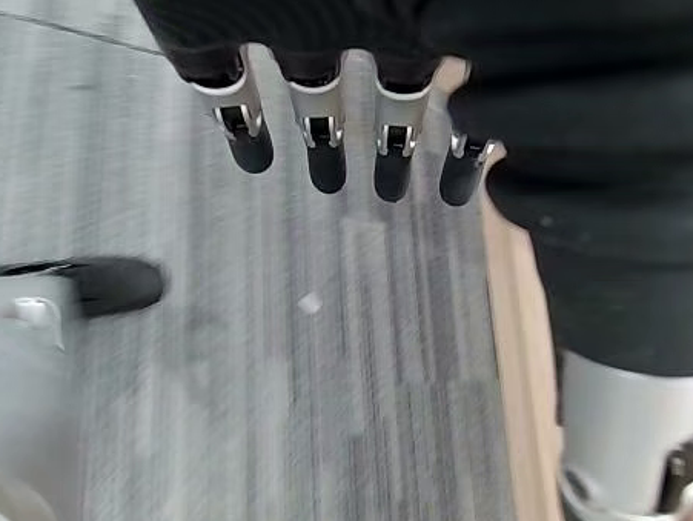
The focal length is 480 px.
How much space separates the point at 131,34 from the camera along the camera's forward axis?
0.683 metres

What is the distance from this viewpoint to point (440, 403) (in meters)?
0.721

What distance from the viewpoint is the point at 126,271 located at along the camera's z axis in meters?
0.579

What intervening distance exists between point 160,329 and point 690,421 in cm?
58.5

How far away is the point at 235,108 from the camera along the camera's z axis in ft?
0.454

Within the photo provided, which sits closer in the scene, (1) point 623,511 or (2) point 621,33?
(2) point 621,33

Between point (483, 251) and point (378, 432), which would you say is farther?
point (483, 251)

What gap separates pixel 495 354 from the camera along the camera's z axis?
0.799 metres

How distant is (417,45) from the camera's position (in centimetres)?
7.8

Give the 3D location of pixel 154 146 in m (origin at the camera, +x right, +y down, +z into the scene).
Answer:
(-0.247, -0.144, 0.644)

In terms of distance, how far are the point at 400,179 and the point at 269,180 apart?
0.537 meters

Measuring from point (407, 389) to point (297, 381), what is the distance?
17.8cm

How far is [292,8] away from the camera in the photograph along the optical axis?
73mm

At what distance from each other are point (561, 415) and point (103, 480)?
0.562 metres

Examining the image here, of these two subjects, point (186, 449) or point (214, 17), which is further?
point (186, 449)

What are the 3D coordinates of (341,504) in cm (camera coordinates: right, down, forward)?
(-0.6, 32.3, 60.6)

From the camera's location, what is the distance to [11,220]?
1.801ft

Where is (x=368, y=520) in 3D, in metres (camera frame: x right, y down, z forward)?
(0.029, 0.349, 0.614)

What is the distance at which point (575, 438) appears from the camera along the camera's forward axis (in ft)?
0.235

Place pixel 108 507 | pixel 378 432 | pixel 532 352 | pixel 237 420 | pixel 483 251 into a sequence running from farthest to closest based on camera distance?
pixel 483 251 → pixel 532 352 → pixel 378 432 → pixel 237 420 → pixel 108 507

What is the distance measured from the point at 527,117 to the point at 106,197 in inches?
24.67

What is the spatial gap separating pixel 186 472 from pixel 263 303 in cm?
22.6

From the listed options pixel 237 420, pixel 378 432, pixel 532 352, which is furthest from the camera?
pixel 532 352
